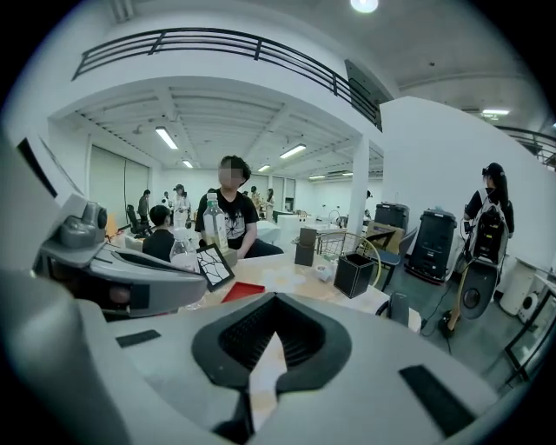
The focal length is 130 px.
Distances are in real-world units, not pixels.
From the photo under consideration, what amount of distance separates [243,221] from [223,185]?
308 mm

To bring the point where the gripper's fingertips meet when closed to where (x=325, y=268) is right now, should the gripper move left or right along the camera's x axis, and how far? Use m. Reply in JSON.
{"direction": "right", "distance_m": 0.199}

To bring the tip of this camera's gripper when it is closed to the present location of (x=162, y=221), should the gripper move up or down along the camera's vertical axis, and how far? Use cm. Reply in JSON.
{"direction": "up", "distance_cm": 10.9}

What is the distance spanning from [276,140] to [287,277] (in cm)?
350.3

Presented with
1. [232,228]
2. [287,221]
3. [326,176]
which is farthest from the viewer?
[326,176]

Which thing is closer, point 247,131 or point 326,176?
point 247,131

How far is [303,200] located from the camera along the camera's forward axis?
202.52 inches

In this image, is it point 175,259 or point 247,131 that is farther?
point 247,131

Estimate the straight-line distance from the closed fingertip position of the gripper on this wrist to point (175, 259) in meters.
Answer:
0.27

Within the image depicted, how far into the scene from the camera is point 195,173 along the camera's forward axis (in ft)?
13.78

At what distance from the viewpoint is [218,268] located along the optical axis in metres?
0.43

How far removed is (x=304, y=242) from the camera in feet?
1.99

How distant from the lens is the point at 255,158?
424.4cm

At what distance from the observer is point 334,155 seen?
355.1 cm

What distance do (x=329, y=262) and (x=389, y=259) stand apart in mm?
1089

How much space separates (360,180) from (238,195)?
2.32m

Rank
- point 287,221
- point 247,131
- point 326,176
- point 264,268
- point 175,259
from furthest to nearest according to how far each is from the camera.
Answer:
point 326,176 → point 287,221 → point 247,131 → point 264,268 → point 175,259

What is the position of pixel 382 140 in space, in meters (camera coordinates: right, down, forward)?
(2.421, -2.016, 2.244)

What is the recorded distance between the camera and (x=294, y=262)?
599mm

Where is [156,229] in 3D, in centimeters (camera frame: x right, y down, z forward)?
(-119.8, 2.9, 101.6)

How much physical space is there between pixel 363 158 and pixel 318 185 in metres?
3.11

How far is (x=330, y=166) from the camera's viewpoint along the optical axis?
4564 mm

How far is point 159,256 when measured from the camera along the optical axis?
961 mm

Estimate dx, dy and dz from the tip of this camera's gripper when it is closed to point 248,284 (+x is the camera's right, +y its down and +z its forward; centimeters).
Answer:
(-9.4, 13.7, 29.9)

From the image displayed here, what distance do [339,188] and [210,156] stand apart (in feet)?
16.08

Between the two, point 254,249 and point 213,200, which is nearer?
point 213,200

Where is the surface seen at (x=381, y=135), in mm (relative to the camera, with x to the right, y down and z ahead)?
(2416, -2151, 2223)
